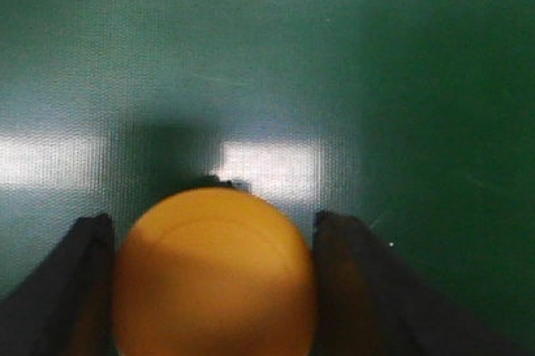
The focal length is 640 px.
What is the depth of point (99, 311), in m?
0.112
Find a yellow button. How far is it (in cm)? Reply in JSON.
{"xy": [215, 311], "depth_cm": 11.5}
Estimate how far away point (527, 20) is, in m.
0.205
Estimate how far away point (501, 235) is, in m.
0.200
